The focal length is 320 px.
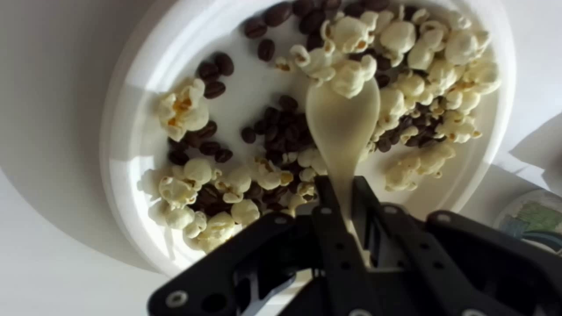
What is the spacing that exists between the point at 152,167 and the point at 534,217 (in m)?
0.27

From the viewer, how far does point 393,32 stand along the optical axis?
14.4cm

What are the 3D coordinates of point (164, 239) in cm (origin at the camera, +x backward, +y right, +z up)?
(-17.2, -6.3, -4.2)

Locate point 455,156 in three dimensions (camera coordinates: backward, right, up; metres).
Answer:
(-0.205, 0.110, 0.002)

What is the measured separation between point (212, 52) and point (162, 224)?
91 millimetres

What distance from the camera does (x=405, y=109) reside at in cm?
16.7

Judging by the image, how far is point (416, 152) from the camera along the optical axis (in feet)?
0.66

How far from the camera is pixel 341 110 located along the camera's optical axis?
0.15 meters

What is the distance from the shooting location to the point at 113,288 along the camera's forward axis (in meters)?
0.20

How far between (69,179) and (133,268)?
7.3 centimetres

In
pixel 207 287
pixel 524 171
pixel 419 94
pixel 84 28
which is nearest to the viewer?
pixel 207 287

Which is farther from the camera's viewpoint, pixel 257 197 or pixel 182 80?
pixel 257 197

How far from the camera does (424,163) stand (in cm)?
19.9

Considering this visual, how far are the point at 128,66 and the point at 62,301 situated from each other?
0.16m

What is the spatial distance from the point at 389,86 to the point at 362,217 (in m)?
0.07

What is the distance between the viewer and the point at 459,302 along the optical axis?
0.240 feet

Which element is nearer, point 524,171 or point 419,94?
point 419,94

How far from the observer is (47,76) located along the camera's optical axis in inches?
5.25

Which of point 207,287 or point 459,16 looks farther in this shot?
point 459,16

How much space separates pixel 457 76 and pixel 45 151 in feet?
0.67

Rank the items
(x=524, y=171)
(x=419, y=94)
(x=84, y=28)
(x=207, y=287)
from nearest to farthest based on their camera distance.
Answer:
(x=207, y=287), (x=84, y=28), (x=419, y=94), (x=524, y=171)

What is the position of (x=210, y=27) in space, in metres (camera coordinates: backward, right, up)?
(-0.136, -0.030, 0.056)

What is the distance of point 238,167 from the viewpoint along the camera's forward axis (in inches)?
6.76
